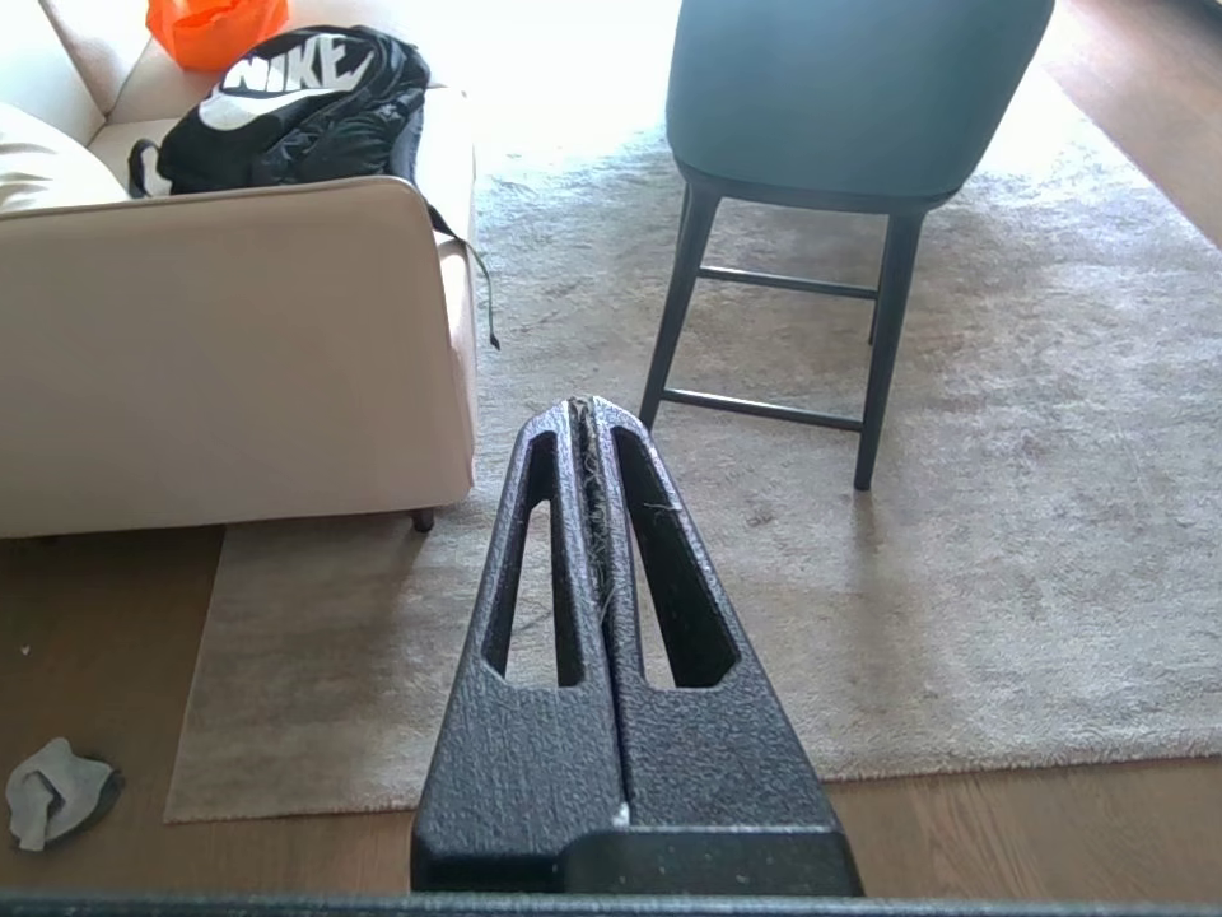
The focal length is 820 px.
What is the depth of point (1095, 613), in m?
1.186
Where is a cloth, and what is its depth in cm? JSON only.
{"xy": [55, 792], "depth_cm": 106.9}
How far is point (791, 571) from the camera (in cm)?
125.8
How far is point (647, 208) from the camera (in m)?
1.886
